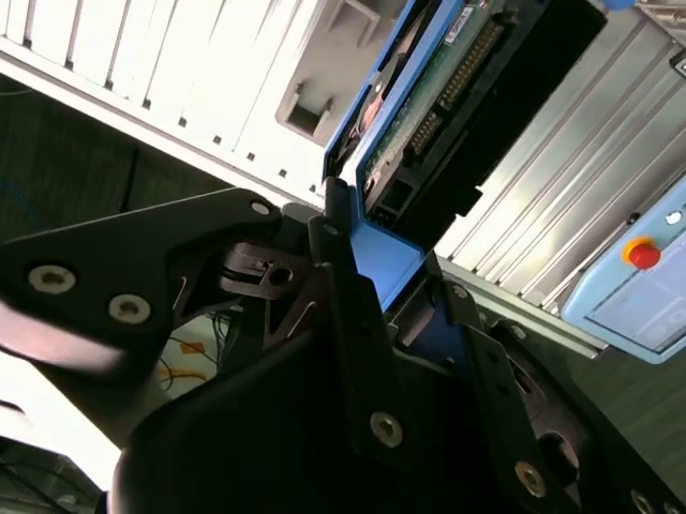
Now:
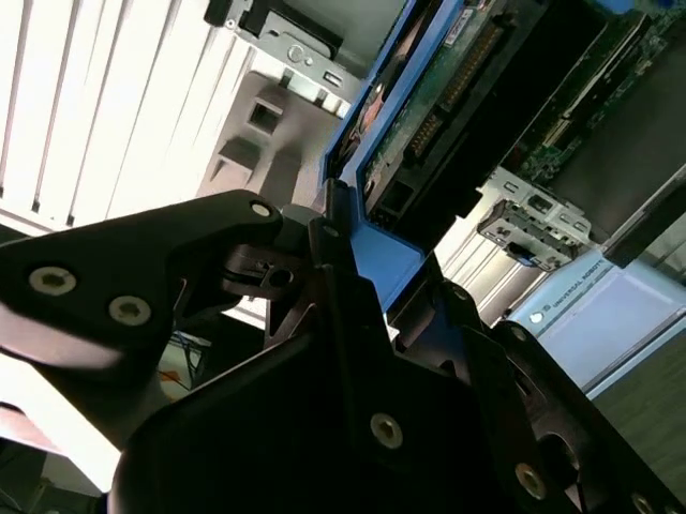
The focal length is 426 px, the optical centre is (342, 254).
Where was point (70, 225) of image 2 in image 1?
[145, 107]
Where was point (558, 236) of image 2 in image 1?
out of view
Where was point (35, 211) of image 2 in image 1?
[109, 89]
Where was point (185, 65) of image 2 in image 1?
out of view
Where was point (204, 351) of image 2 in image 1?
[234, 318]
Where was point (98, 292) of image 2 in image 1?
on the gripper
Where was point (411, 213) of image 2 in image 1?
moved
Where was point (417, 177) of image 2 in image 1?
moved
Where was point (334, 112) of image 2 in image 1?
out of view
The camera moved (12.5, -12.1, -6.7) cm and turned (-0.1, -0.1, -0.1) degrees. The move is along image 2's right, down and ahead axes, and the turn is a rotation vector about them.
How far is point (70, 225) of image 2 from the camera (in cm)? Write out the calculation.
Same point in image 1: (145, 107)
Lens distortion: small
With the camera's turn undone = (145, 107) rotated by (0.1, 0.1, 0.1) degrees = (146, 106)
Parallax in y = 106 - 225 = -119 px
Pixels from centre = 106 - 254 = -148 px
Depth = (focal length · move down - pixels from centre · move ahead) / parallax = (426 · (-12.1) - (-148) · (-6.7)) / (-119) = (-5154.6 - 991.6) / (-119) = -6146.2 / (-119) = 51.6 cm
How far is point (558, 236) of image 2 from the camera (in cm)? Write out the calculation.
Same point in image 1: out of view, so can't triangulate
Estimated depth ≈ 38.1 cm
